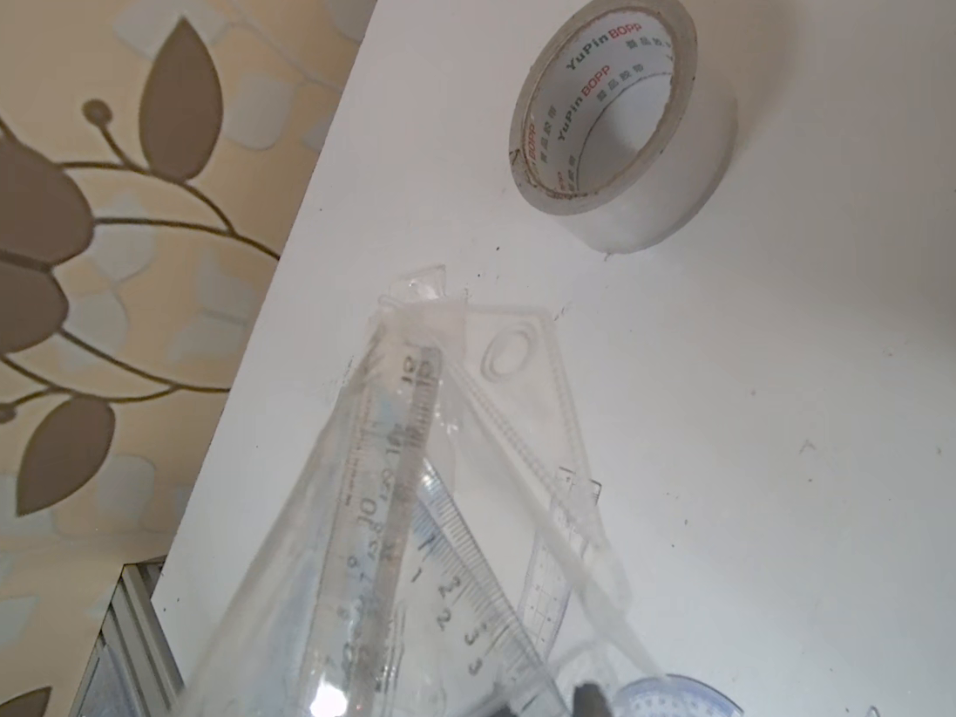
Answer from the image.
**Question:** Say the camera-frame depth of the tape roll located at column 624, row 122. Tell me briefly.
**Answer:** Somewhere near 30.4 centimetres.

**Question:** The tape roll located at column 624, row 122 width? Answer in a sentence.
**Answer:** I'd put it at 10.1 centimetres.

